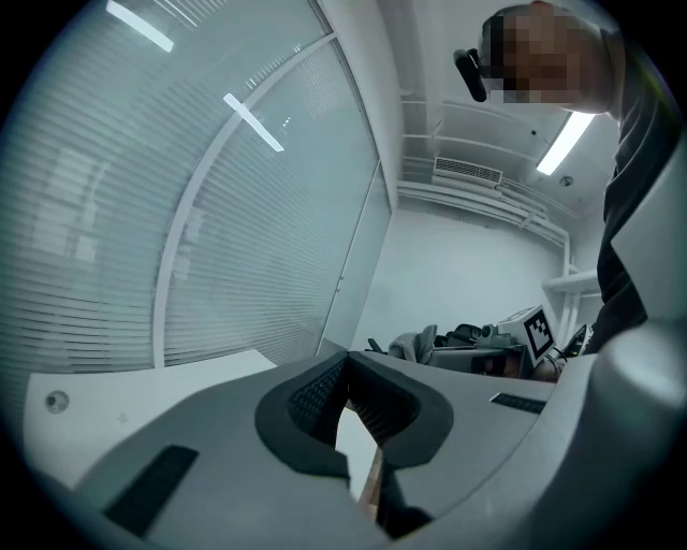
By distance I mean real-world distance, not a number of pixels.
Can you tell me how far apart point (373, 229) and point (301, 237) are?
1105mm

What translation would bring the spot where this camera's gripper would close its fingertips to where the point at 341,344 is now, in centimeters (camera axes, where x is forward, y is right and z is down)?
(173.1, -3.8, 79.3)

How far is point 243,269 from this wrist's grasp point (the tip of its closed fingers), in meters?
0.558

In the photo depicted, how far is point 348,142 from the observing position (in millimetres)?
841

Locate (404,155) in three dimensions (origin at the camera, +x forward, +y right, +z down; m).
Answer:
(2.031, 0.896, -1.778)

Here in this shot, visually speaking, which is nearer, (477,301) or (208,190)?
(208,190)

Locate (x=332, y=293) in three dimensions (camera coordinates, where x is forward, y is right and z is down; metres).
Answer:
(1.244, -0.094, 0.157)

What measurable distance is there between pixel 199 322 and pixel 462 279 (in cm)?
259.2

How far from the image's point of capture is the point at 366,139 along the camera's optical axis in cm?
101.7

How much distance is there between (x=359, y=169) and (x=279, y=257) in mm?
883

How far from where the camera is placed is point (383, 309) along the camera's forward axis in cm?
216.2

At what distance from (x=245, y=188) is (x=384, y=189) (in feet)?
5.437

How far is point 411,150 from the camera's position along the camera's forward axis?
201.2cm

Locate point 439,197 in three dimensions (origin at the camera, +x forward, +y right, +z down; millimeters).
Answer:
(1958, 1335, -1074)

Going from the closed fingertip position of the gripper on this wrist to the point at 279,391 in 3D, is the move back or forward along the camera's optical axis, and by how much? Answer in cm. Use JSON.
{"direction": "back", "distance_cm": 5.4}

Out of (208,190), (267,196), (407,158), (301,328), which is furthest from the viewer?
(407,158)

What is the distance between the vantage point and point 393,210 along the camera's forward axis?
224.7cm

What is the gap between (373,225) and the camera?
1.655 meters

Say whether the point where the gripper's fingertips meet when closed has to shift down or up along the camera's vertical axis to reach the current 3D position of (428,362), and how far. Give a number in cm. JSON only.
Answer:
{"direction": "down", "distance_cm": 5.7}

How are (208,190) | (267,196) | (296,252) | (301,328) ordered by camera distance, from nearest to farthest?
(208,190)
(267,196)
(296,252)
(301,328)

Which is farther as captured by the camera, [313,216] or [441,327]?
[441,327]

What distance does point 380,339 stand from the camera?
2.105 metres

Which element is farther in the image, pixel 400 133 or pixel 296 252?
pixel 400 133

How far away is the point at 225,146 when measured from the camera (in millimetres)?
328

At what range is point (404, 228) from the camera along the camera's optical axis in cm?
228.0

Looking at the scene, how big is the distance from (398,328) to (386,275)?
0.743 metres

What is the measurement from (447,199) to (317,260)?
6.885ft
